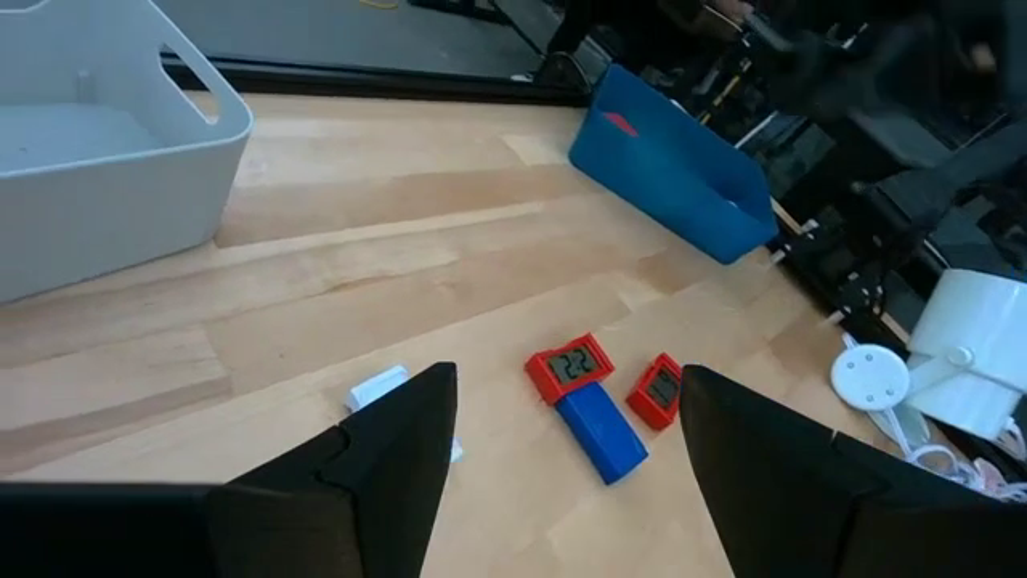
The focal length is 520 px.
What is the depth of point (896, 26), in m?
0.38
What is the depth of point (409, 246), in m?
0.39
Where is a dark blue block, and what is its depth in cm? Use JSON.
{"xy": [586, 408], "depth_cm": 35.0}
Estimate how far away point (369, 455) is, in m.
0.07
